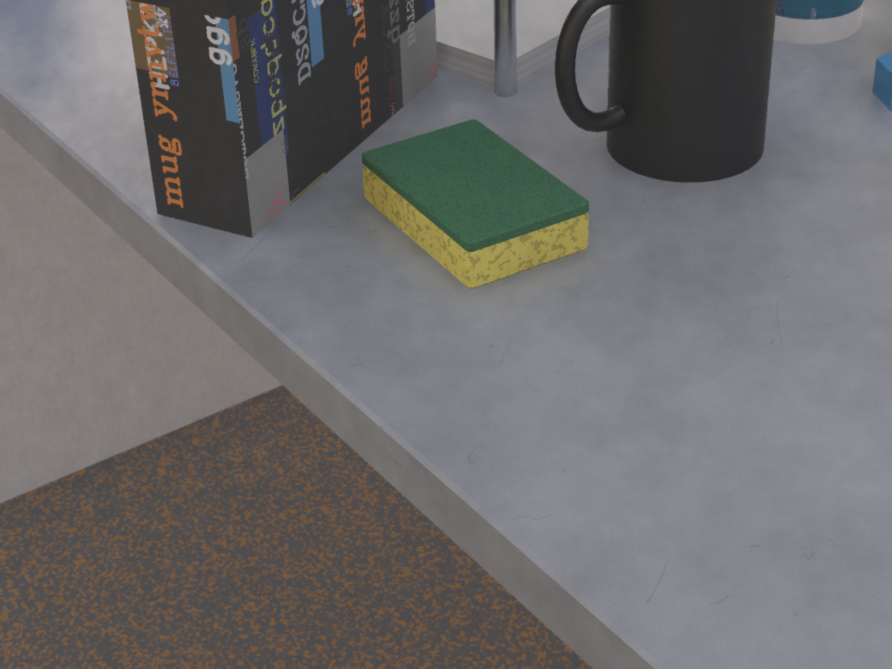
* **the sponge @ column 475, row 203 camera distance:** 76 cm.
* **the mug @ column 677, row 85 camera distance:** 80 cm.
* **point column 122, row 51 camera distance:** 97 cm.
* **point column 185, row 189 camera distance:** 80 cm.
